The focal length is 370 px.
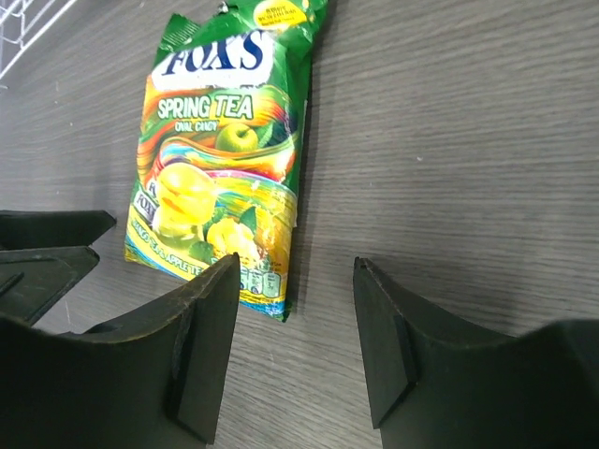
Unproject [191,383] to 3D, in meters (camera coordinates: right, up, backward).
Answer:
(-0.026, -0.038, -0.087)

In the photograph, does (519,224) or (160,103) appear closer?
(519,224)

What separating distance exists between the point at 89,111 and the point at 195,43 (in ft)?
0.644

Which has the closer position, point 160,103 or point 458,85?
point 458,85

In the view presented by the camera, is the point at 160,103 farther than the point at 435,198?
Yes

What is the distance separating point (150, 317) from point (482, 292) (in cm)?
10.7

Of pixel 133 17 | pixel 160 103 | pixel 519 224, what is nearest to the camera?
pixel 519 224

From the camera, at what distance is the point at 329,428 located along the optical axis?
16.2 cm

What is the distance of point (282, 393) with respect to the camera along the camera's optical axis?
7.09 inches

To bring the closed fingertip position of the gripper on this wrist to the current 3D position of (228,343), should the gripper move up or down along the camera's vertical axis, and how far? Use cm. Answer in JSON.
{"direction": "down", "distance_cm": 2.5}

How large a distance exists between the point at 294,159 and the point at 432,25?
76mm

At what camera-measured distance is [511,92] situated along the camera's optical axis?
0.124m

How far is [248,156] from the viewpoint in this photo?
171 millimetres

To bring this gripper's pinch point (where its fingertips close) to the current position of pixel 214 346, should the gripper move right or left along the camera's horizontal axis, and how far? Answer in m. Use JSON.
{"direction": "left", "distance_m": 0.023}

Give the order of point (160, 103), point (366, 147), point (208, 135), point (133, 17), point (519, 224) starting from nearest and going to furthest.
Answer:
point (519, 224), point (366, 147), point (208, 135), point (160, 103), point (133, 17)

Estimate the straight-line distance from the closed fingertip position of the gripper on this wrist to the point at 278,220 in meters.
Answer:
0.026

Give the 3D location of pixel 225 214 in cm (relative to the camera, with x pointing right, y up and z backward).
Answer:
(-3.6, 0.4, -17.5)

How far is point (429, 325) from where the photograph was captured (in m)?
0.079

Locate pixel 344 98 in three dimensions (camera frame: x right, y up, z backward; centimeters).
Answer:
(2.0, 5.7, -16.6)

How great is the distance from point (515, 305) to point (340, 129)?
0.099 metres

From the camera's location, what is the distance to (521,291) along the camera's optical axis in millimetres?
119

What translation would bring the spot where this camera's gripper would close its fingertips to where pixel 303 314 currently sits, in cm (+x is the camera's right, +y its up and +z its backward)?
(0.4, -2.5, -2.5)

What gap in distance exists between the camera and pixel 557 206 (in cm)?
11.5

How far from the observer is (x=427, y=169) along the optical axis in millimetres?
141

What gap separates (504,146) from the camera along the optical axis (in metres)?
0.125

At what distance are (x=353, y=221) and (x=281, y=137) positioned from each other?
0.049m

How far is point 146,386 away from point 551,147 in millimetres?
131
